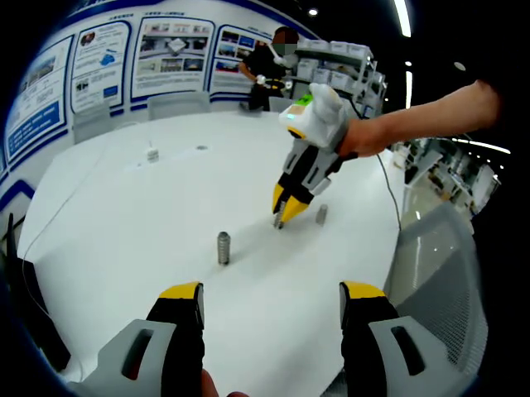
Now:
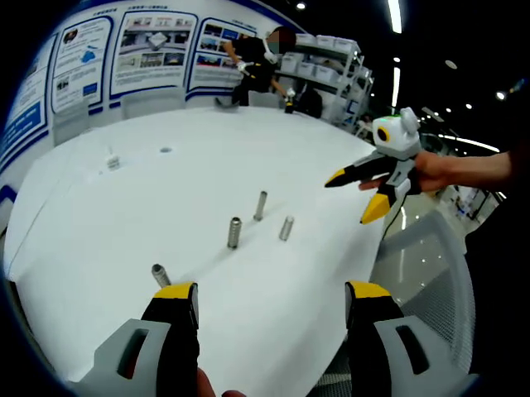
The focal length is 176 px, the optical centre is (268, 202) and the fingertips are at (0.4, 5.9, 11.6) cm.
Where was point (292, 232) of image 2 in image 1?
[326, 219]
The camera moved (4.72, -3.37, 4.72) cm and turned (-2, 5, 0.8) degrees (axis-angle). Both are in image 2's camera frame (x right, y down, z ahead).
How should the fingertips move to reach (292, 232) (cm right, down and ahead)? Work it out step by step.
Match in image 1: (326, 219)
Lens distortion: small
Corrected for the turn = (326, 219) rotated by (2, -5, -0.8) degrees = (309, 212)
Shift in y = 212 − 232 = -20 px
Pixels from centre = 212 − 202 = 10 px
Depth = (focal length × move down − pixels from centre × move ahead) / shift = (176 × (-3.37) − 10 × 4.72) / (-20) = (-593.12 − 47.2) / (-20) = -640.32 / (-20) = 32.0 cm
Right of the camera = (x − centre x) × depth / focal length = (292 − 268) × 32.0 / 176 = 4.4 cm
Down from the camera = (y − centre y) × depth / focal length = (232 − 202) × 32.0 / 176 = 5.5 cm
From the fingertips = (right, down, depth) − fingertips = (4.4, 5.5, 32.0) − (0.4, 5.9, 11.6) = (4.0, -0.4, 20.4) cm
Would the fingertips close on that exact spot? no
